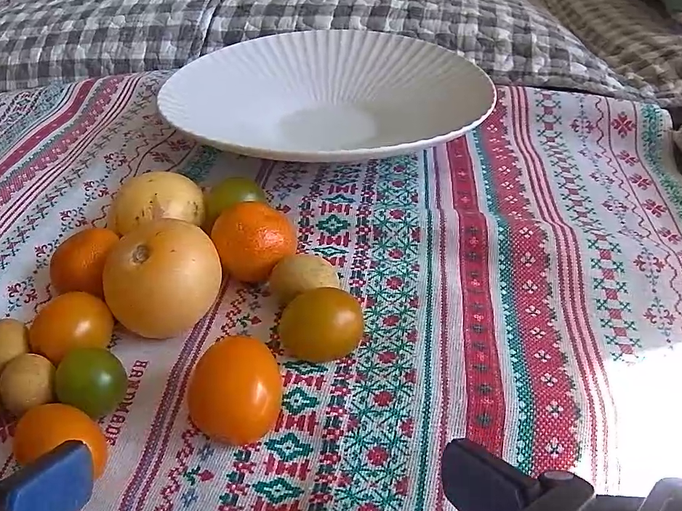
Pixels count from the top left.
Of the orange tomato @ (235, 389) and the big yellow citrus @ (163, 276), the one with the larger depth is the big yellow citrus.
The orange tomato @ (235, 389) is approximately 3.2 centimeters in width.
The depth of the white ribbed plate @ (326, 94) is 36.3 centimeters.
